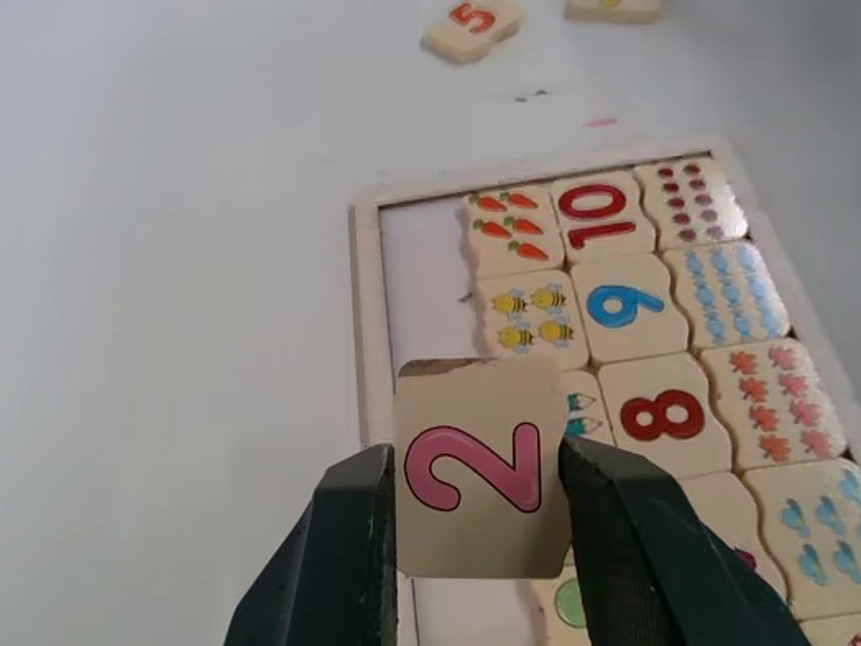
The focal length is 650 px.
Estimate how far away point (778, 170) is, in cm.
21.0
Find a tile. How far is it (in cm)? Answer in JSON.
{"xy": [633, 319], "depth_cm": 18.5}
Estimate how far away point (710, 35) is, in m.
0.247
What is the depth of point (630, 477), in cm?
8.0
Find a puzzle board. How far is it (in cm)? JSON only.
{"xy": [712, 270], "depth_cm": 19.0}
